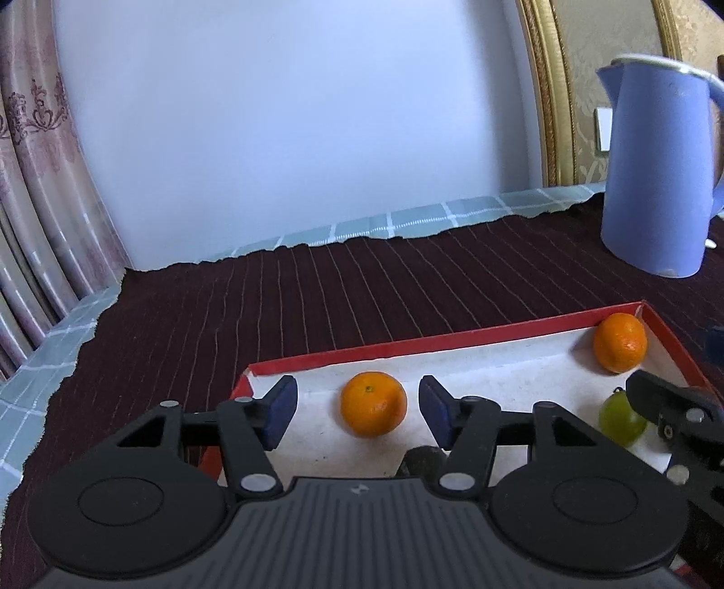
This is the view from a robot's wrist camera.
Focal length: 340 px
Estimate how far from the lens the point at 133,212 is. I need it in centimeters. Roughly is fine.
Somewhere near 82 centimeters.

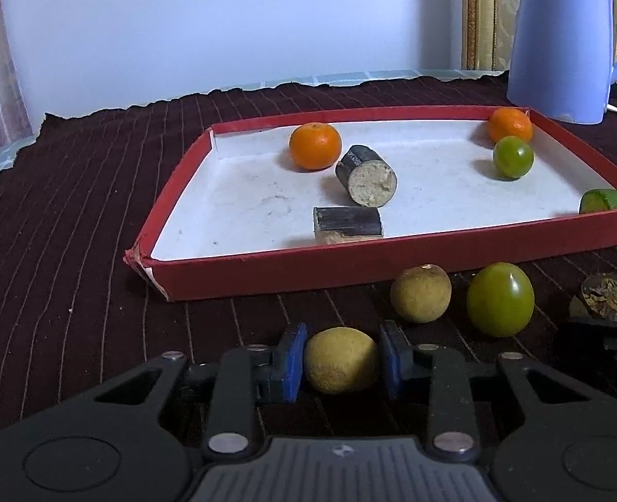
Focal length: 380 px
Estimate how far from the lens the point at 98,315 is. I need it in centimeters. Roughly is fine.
Somewhere near 19 centimeters.

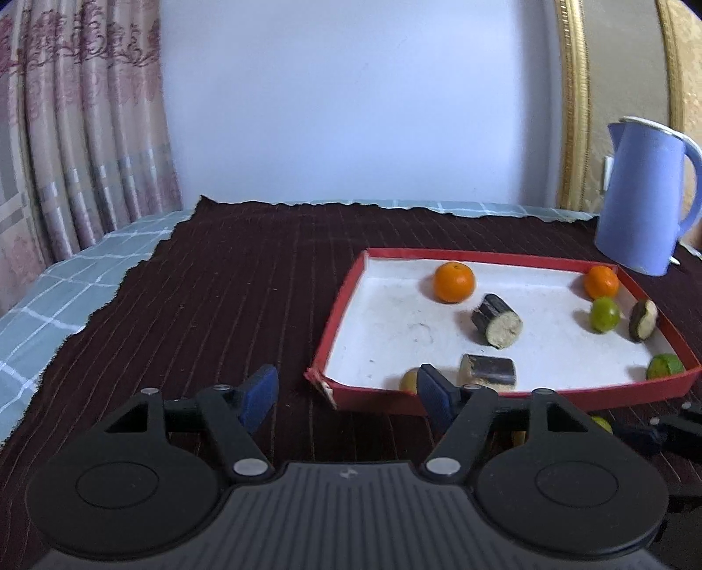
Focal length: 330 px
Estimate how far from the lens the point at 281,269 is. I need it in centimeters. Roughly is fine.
Somewhere near 38 centimeters.

